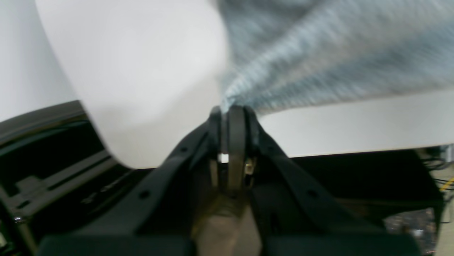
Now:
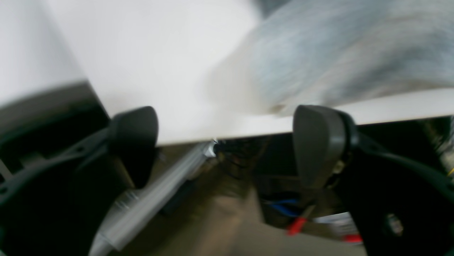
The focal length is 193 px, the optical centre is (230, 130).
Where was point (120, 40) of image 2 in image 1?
[120, 64]
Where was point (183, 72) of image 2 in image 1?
[179, 96]
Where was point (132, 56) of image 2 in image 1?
[131, 79]
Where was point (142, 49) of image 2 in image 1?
[141, 73]
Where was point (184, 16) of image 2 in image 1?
[182, 46]
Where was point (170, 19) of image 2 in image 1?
[169, 48]
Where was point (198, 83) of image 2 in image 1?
[193, 106]
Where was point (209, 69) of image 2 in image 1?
[204, 94]
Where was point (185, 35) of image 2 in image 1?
[182, 63]
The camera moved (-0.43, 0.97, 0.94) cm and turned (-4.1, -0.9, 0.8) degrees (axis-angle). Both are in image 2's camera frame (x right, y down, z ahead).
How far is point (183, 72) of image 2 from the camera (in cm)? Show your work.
Same point in image 1: (179, 96)
Lens distortion: small
With the camera's turn undone = (179, 96) rotated by (4.1, 0.9, -0.8) degrees = (181, 82)
Parallax in y = 82 - 72 = 10 px
Pixels from centre = 82 - 130 = -48 px
Depth = (focal length × move down - pixels from centre × move ahead) / parallax = (193 × 0.97 - (-48) × 0.94) / 10 = (187.21 - (-45.12)) / 10 = 232.33 / 10 = 23.2 cm
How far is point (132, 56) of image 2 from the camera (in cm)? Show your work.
Same point in image 1: (131, 79)
Lens distortion: small
With the camera's turn undone = (131, 79) rotated by (4.1, 0.9, -0.8) degrees = (132, 66)
Parallax in y = 66 - 56 = 10 px
Pixels from centre = 66 - 130 = -64 px
Depth = (focal length × move down - pixels from centre × move ahead) / parallax = (193 × 0.97 - (-64) × 0.94) / 10 = (187.21 - (-60.16)) / 10 = 247.37 / 10 = 24.7 cm
